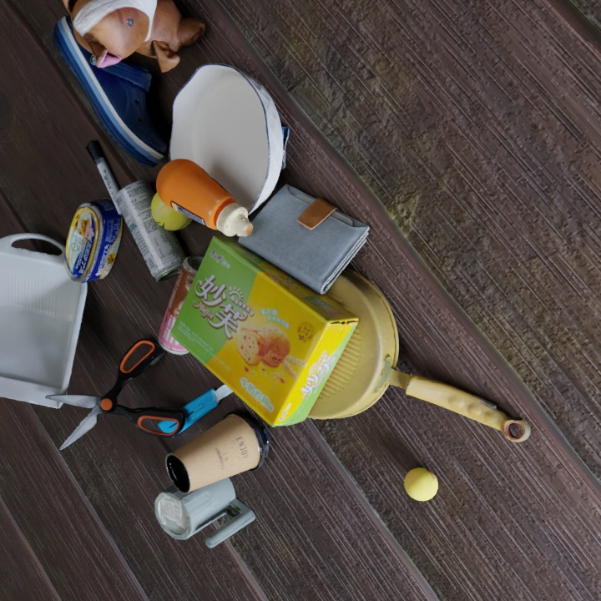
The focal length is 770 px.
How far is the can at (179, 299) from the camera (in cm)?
112.9
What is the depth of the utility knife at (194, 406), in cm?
118.8
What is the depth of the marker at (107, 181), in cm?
120.7
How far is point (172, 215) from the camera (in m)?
1.06
